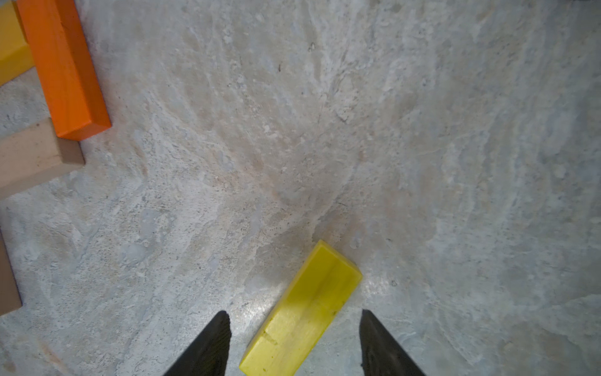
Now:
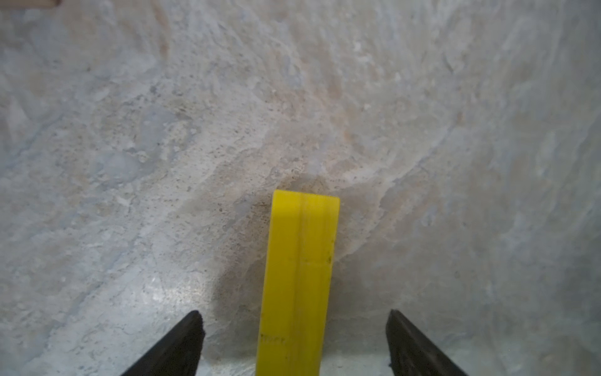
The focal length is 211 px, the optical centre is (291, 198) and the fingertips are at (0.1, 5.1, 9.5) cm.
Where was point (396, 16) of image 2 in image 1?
[289, 97]
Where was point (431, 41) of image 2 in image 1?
[322, 105]
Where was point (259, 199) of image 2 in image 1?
[223, 254]
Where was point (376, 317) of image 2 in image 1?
[331, 329]
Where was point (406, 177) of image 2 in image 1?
[328, 213]
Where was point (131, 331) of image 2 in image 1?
[162, 361]
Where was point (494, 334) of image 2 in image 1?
[444, 330]
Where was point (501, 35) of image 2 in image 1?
[380, 80]
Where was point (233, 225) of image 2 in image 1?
[210, 276]
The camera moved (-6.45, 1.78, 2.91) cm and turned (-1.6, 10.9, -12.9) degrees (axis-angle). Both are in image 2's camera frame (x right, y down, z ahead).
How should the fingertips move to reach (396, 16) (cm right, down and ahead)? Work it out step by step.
Same point in image 1: (289, 97)
Lens distortion: small
With the camera's turn undone = (289, 97) rotated by (1.6, -10.9, 12.9) degrees = (272, 86)
Shift in x = 272 − 396 = -124 px
Pixels from centre = 272 − 291 = -19 px
Depth = (focal length × move right − pixels from centre × move ahead) / shift = (211 × (-6.45) − (-19) × 2.91) / (-124) = (-1360.95 − (-55.29)) / (-124) = -1305.66 / (-124) = 10.5 cm
Right of the camera ≈ 5.2 cm
Down from the camera ≈ -8.5 cm
From the fingertips = (right, down, depth) − fingertips = (5.2, -8.5, 10.5) − (0.1, 5.1, 9.5) = (5.1, -13.6, 1.0) cm
Between the fingers? no
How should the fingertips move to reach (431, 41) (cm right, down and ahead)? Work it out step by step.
Same point in image 1: (322, 105)
Lens distortion: small
With the camera's turn undone = (322, 105) rotated by (1.6, -10.9, 12.9) degrees = (303, 105)
Shift in x = 303 − 431 = -128 px
Pixels from centre = 303 − 291 = 12 px
Depth = (focal length × move right − pixels from centre × move ahead) / shift = (211 × (-6.45) − 12 × 2.91) / (-128) = (-1360.95 − 34.92) / (-128) = -1395.87 / (-128) = 10.9 cm
Right of the camera ≈ 7.2 cm
Down from the camera ≈ -7.6 cm
From the fingertips = (right, down, depth) − fingertips = (7.2, -7.6, 10.9) − (0.1, 5.1, 9.5) = (7.1, -12.7, 1.4) cm
Between the fingers? no
